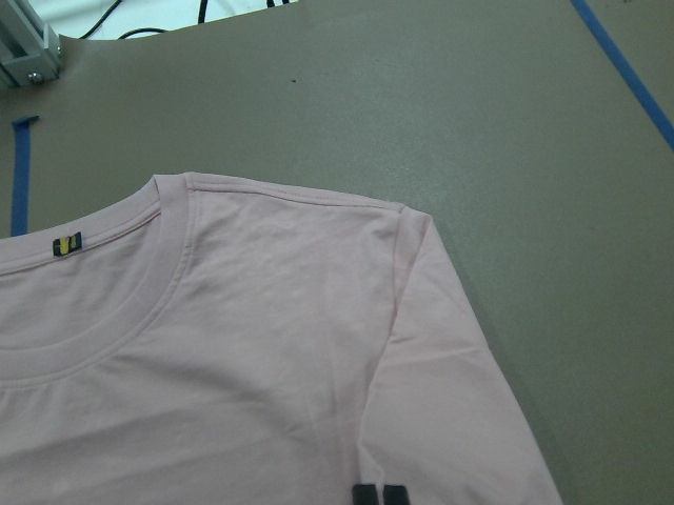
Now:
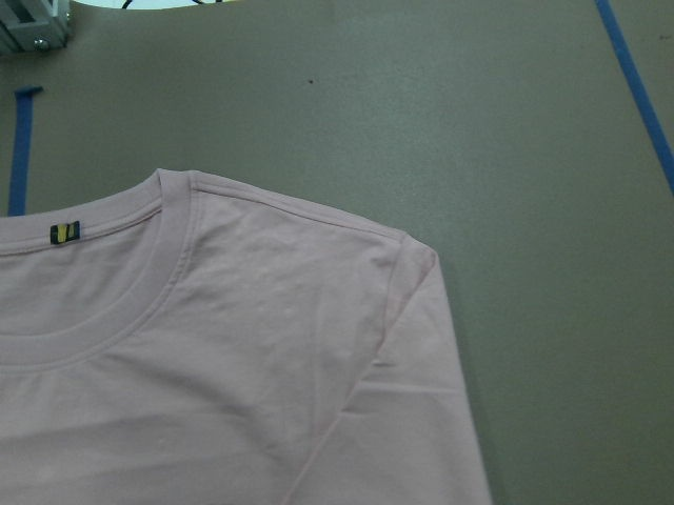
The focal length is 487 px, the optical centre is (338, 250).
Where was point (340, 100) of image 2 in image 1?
[324, 93]
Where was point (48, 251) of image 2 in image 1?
[53, 265]
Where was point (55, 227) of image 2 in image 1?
[57, 241]
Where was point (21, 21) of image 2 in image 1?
[15, 56]
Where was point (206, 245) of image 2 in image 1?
[207, 240]
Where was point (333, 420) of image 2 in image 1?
[354, 394]
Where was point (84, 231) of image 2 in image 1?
[86, 241]
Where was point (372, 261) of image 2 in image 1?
[374, 234]
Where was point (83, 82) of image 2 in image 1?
[76, 108]
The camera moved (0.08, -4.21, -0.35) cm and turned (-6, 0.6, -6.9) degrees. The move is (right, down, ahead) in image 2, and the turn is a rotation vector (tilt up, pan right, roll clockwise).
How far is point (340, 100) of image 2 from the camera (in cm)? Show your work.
Match in image 1: (324, 93)
Lens distortion: small
With the camera's turn undone = (324, 93) rotated by (6, -0.6, 6.9) degrees = (341, 34)
Shift in y = 34 − 100 = -66 px
Pixels from centre = 34 − 250 = -216 px
Depth = (focal length × move down − pixels from centre × move ahead) ÷ shift = (487 × (-4.21) − (-216) × (-0.35)) ÷ (-66) = (-2050.27 − 75.6) ÷ (-66) = -2125.87 ÷ (-66) = 32.2 cm
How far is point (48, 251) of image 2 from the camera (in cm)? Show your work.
Match in image 1: (53, 265)
Lens distortion: small
With the camera's turn undone = (53, 265) rotated by (6, -0.6, 6.9) degrees = (48, 179)
Shift in y = 179 − 251 = -72 px
Pixels from centre = 179 − 250 = -71 px
Depth = (focal length × move down − pixels from centre × move ahead) ÷ shift = (487 × (-4.21) − (-71) × (-0.35)) ÷ (-72) = (-2050.27 − 24.85) ÷ (-72) = -2075.12 ÷ (-72) = 28.8 cm
